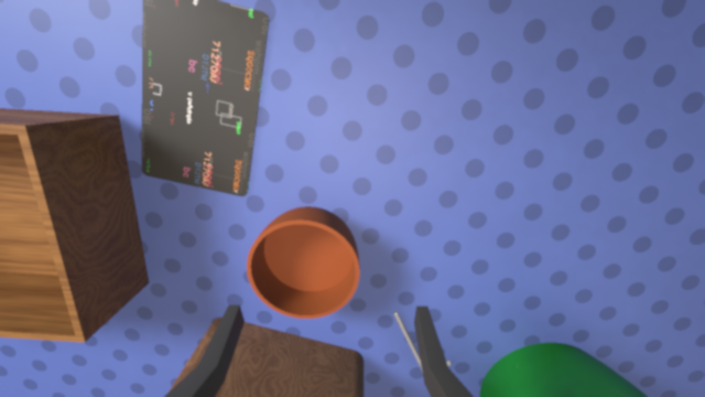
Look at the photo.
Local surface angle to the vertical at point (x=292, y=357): 0 deg
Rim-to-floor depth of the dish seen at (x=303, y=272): 1.8 cm
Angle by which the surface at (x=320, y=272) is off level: 0 deg
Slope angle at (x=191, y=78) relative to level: 0 deg
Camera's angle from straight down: 19 deg
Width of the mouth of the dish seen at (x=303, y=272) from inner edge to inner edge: 5.0 cm
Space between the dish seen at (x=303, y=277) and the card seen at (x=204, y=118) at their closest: 1.9 cm
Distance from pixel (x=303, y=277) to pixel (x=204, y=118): 9.5 cm
